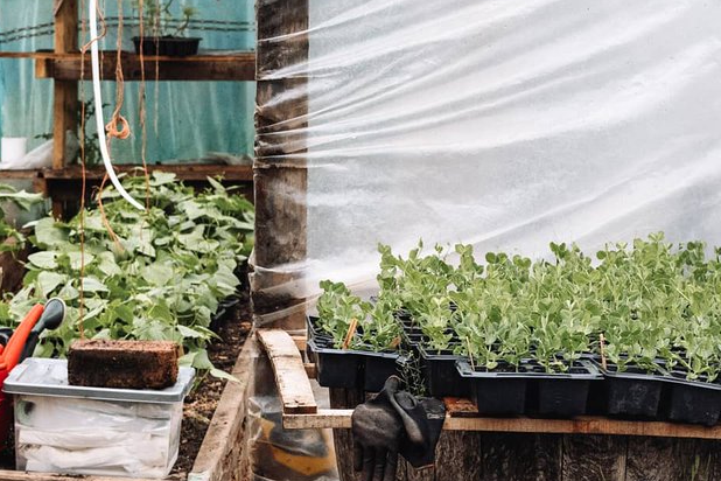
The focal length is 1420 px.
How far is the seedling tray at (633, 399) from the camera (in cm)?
291.0
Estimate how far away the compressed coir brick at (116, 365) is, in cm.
475.4
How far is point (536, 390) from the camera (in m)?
2.91
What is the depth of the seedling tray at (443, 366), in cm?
308.4
